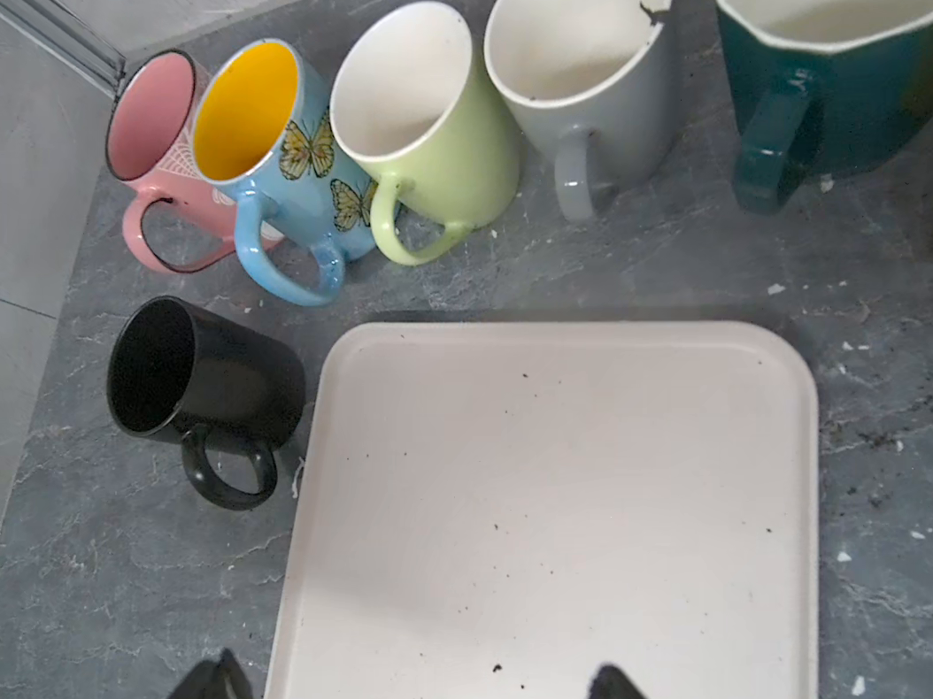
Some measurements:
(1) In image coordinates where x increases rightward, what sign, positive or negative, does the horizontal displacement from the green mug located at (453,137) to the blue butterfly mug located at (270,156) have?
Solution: negative
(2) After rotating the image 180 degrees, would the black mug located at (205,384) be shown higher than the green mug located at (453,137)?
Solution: yes
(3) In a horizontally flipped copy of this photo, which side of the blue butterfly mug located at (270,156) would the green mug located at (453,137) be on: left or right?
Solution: left
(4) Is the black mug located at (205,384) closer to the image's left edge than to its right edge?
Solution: yes
